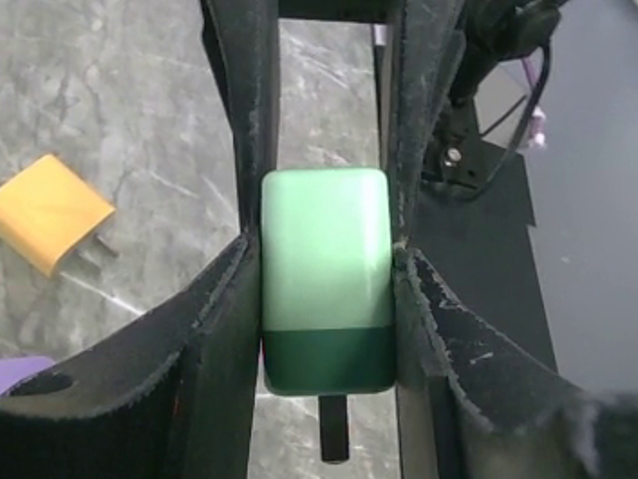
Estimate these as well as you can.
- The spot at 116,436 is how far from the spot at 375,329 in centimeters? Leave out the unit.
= 7.8
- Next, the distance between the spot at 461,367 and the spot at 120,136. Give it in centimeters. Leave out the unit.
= 34.4
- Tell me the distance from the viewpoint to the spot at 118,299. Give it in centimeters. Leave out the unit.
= 35.2
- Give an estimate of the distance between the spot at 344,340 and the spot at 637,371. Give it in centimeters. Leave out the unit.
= 41.2
